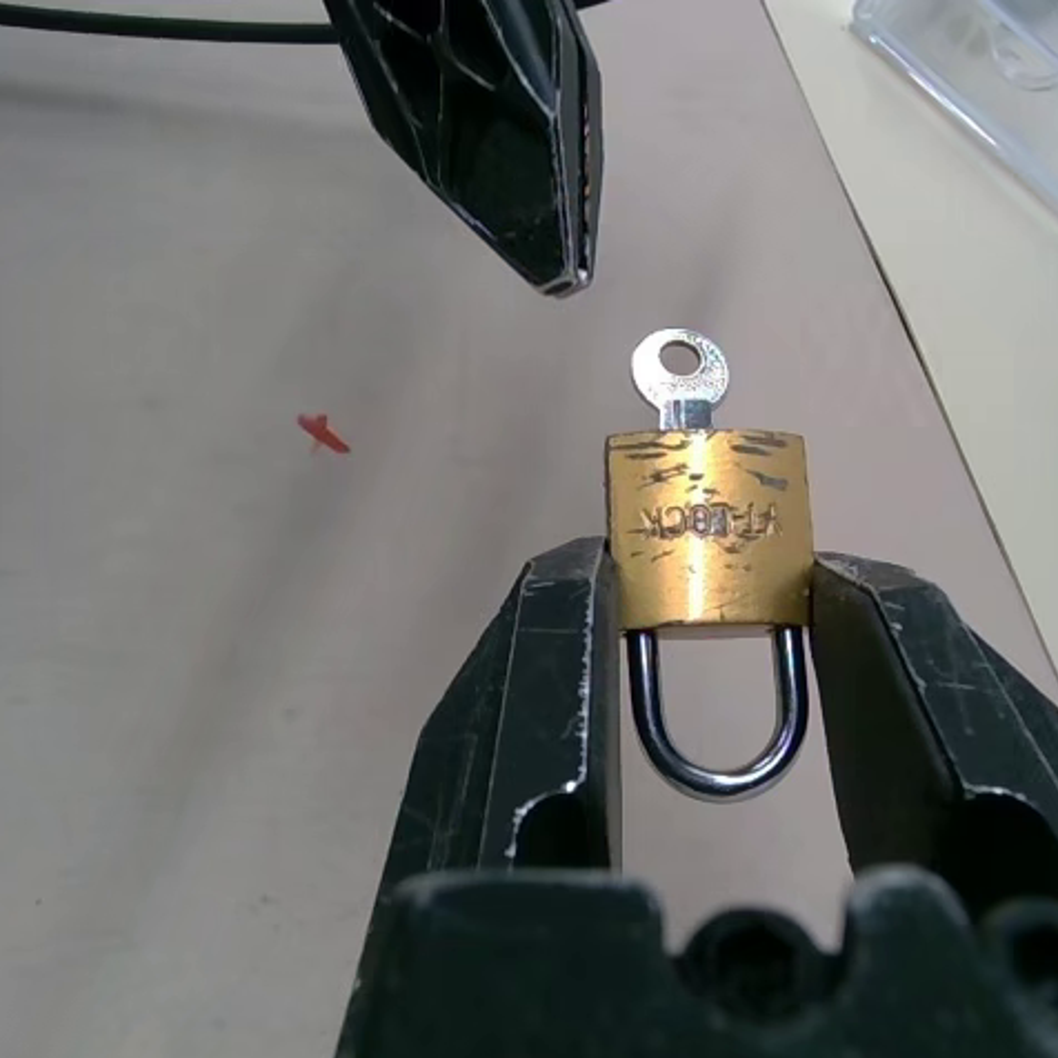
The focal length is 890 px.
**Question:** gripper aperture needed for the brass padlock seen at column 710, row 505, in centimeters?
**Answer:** ~2.3 centimeters

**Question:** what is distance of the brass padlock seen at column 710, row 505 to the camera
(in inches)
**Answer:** ~4.1 inches

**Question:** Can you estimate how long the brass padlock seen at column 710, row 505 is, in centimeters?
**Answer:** ~6.5 centimeters

